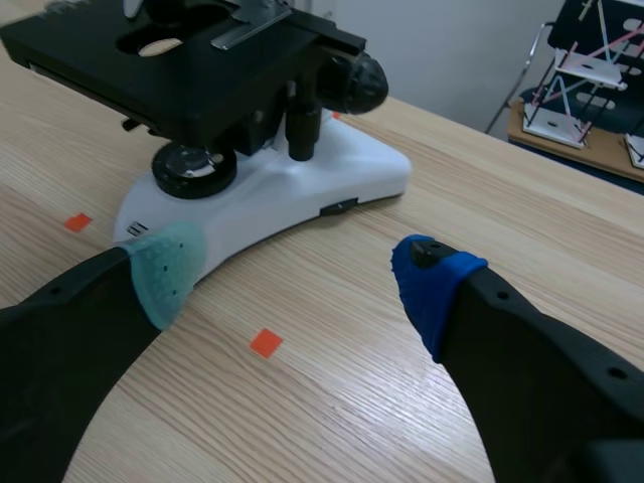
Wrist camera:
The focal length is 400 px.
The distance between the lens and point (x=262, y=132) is 331 mm.
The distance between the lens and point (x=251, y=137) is 318 mm.
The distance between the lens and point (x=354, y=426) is 275 mm.
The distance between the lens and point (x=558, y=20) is 970 mm.
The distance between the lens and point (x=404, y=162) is 397 mm.
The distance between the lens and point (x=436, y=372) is 306 mm.
